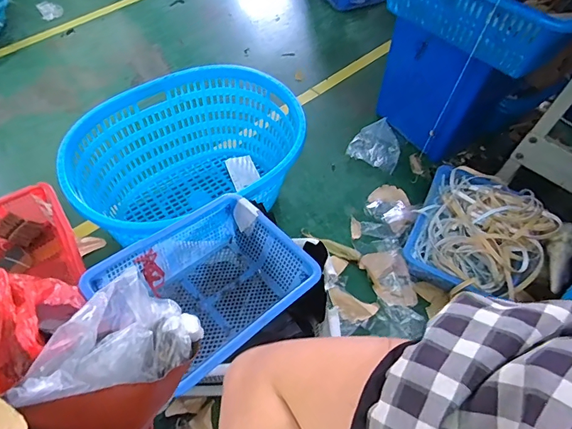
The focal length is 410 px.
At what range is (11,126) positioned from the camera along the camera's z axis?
1.38 m

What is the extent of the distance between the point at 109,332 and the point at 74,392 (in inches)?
3.60

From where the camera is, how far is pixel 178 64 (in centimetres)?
160.7

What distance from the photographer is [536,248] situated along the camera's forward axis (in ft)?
3.59

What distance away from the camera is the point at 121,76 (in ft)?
5.20

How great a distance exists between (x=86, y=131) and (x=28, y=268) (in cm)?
41.6

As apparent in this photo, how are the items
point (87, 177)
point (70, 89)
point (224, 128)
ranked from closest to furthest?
point (87, 177) < point (224, 128) < point (70, 89)

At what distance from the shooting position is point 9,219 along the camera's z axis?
1.11 m

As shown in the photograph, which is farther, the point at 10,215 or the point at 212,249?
the point at 10,215

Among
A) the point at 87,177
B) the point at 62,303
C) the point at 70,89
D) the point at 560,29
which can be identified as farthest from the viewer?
the point at 70,89

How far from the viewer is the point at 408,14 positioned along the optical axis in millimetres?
1097

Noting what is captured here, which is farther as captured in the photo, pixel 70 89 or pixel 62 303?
pixel 70 89

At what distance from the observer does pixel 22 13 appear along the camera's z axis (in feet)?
5.45

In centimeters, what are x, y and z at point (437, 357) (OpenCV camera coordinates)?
(6.1, 5.8, 17.0)

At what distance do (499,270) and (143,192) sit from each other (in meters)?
1.04

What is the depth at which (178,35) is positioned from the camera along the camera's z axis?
5.659 ft

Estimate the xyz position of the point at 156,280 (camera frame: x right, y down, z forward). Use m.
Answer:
(-0.281, 0.144, 0.877)

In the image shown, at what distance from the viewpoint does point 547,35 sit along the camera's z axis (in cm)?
89.5

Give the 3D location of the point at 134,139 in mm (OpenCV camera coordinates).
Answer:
(-450, -223, 1200)

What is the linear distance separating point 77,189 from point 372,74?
1074mm

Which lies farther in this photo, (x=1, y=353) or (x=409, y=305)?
(x=409, y=305)

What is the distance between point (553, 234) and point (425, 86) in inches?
21.66

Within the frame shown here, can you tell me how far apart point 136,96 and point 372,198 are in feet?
2.58
